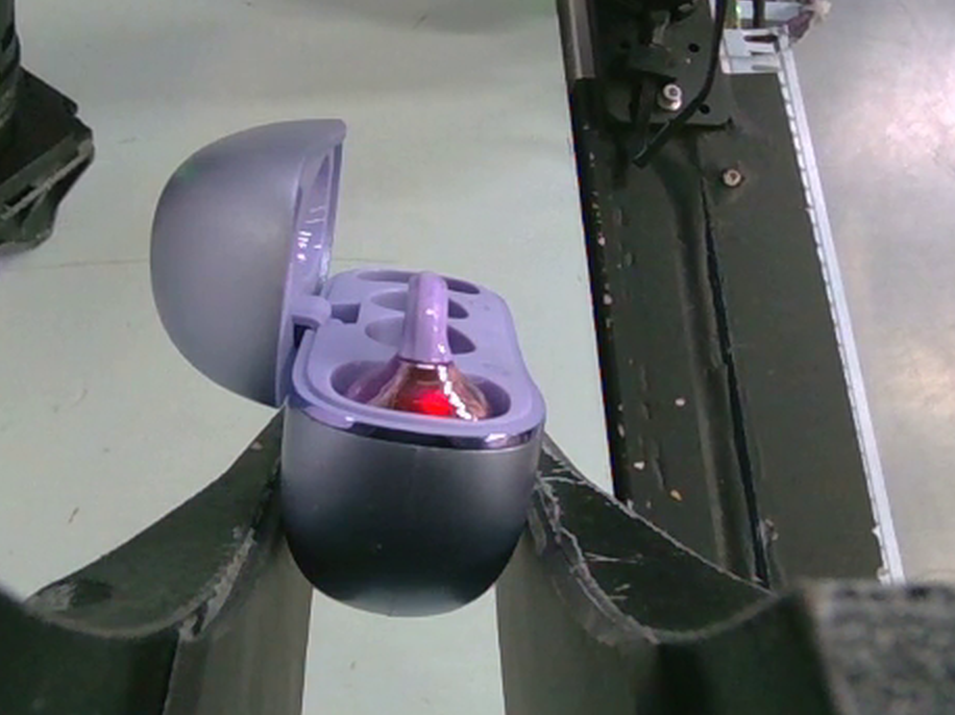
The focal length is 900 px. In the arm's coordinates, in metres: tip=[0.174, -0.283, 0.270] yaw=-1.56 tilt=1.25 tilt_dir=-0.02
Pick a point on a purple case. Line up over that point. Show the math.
Purple case: at (399, 436)
Spot straight below the gripper: (411, 426)
Offset right in the picture ≈ -0.005 m
Offset up in the picture ≈ -0.018 m
Picture right, in the arm's axes = (cos(yaw), sin(yaw)) = (cos(-1.56), sin(-1.56)) = (0.011, -1.000)
Picture up, in the arm's axes = (-sin(yaw), cos(yaw)) = (1.000, 0.011)
Move = offset right × picture right + offset up × picture up = -0.005 × (0.011, -1.000) + (-0.018) × (1.000, 0.011) = (-0.018, 0.005) m
Goal = tip + move = (0.174, -0.283) + (-0.018, 0.005) = (0.156, -0.278) m
Length of the move = √((-0.018)² + 0.005²) = 0.019 m
Lined up already (within 0.02 m)? 0.019 < 0.02, so yes
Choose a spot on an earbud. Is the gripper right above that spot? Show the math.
Earbud: at (424, 374)
Spot straight below the gripper: (411, 426)
Offset right in the picture ≈ -0.003 m
Offset up in the picture ≈ -0.010 m, after correcting for the viewing angle (in raw pixels, the point is above the landing spot)
Picture right, in the arm's axes = (cos(yaw), sin(yaw)) = (cos(-1.56), sin(-1.56)) = (0.011, -1.000)
Picture up, in the arm's axes = (-sin(yaw), cos(yaw)) = (1.000, 0.011)
Move = offset right × picture right + offset up × picture up = -0.003 × (0.011, -1.000) + (-0.010) × (1.000, 0.011) = (-0.010, 0.003) m
Goal = tip + move = (0.174, -0.283) + (-0.010, 0.003) = (0.164, -0.280) m
Length of the move = √((-0.010)² + 0.003²) = 0.010 m
Lined up (within 0.02 m)? 0.010 < 0.02, so yes
